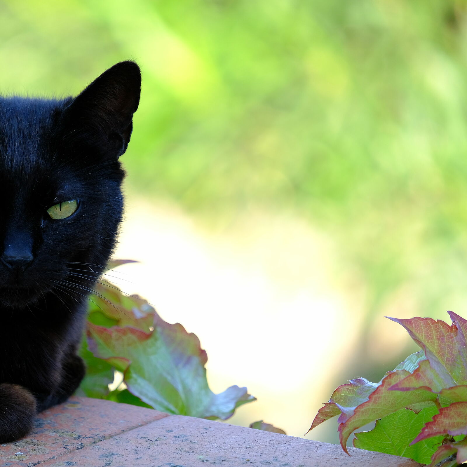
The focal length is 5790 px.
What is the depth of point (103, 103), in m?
2.587
